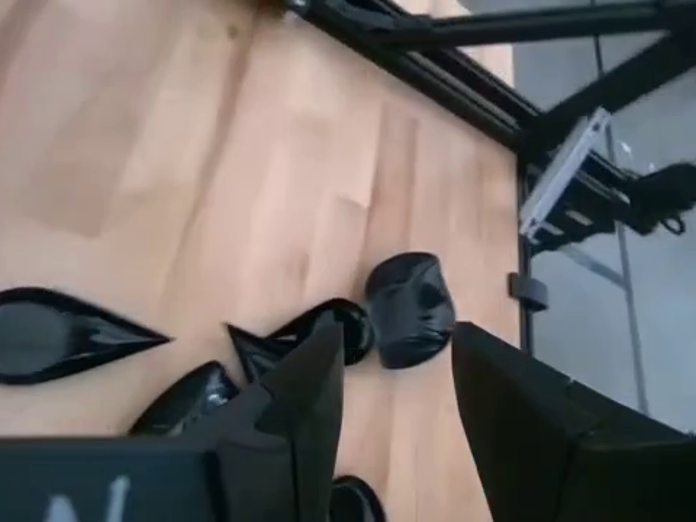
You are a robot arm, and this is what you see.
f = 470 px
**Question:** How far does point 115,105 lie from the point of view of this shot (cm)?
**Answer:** around 31.2 centimeters

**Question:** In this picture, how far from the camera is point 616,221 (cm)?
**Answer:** around 65.7 centimeters

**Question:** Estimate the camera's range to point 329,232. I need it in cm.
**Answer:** around 37.6 centimeters

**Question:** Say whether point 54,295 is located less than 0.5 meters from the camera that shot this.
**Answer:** yep

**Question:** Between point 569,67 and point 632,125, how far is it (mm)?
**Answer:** around 950 millimeters

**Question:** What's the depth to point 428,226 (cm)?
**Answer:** around 44.1 centimeters

